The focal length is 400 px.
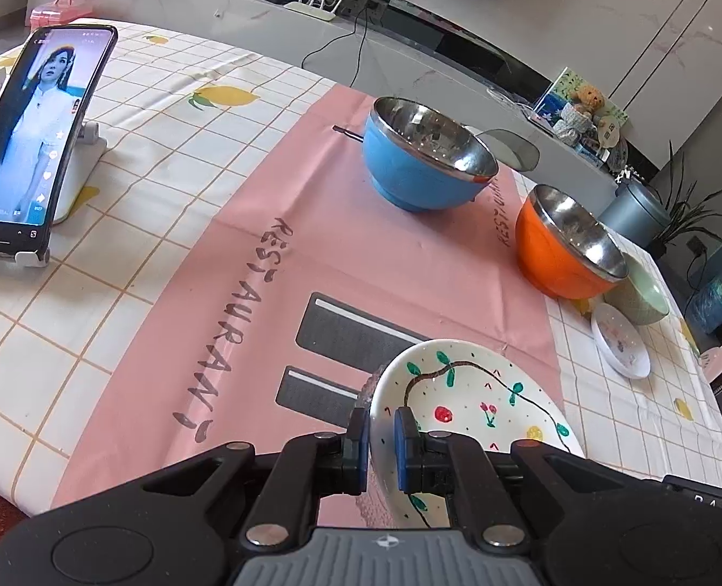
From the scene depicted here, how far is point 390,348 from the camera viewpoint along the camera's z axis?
0.793ft

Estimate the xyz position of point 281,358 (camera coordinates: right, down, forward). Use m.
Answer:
(-0.042, 0.034, 0.209)

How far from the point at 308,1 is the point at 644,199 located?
5.039ft

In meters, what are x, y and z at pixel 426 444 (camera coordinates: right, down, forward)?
(0.018, 0.042, 0.106)

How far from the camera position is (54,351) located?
0.510 ft

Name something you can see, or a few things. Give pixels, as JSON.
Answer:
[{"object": "marble wall", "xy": [627, 10]}]

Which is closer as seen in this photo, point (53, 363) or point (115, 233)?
point (53, 363)

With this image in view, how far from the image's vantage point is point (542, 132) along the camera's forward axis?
136.5cm

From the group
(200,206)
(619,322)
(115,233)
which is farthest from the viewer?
(619,322)

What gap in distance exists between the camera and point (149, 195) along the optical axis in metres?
0.245

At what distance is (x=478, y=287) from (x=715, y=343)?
8.385 ft

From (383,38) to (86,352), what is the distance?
1.554 m

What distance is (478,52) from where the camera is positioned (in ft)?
4.670

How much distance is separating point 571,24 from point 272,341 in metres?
1.755

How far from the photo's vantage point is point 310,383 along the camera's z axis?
0.674 ft

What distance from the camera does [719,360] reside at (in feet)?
3.720

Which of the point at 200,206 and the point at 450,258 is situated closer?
the point at 200,206

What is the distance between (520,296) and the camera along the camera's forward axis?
0.339 m
